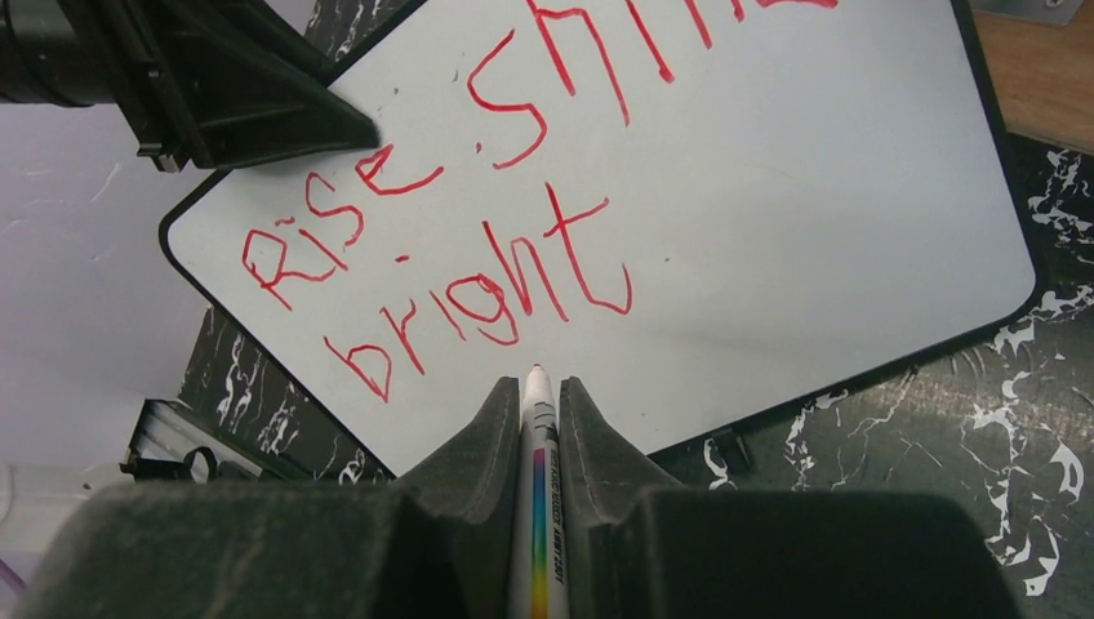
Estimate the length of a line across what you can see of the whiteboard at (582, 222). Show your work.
Real size ≈ 46.6 cm
Opposite edges: (170, 258), (1007, 185)
Apparent size = √((1007 − 170)² + (258 − 185)²) = 840 px
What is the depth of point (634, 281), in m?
0.312
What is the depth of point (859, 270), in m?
0.296
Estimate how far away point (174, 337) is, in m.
0.786
